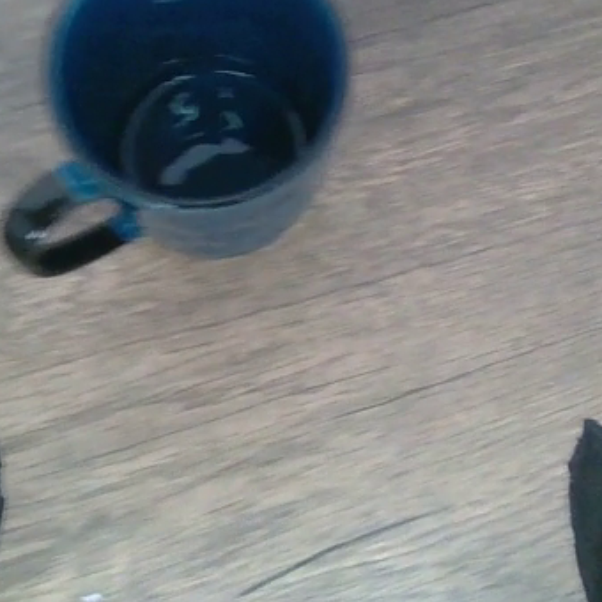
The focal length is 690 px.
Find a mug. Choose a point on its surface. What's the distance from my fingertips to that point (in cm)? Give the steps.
Where the fingertips would meet: pixel (286, 468), depth ~ 9.5 cm
Mug: pixel (197, 69), depth ~ 27.2 cm
Forward = object depth - fingertip depth = 27.2 - 9.5 = 17.7 cm
Right of the fingertips ~ -3.2 cm
Down from the fingertips ~ -9.3 cm
Distance = sqrt(forward**2 + right**2 + down**2) = sqrt(17.7**2 + (-3.2)**2 + (-9.3)**2) = 20.2 cm
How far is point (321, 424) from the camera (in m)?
0.254
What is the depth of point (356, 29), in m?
0.298
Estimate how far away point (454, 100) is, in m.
0.290
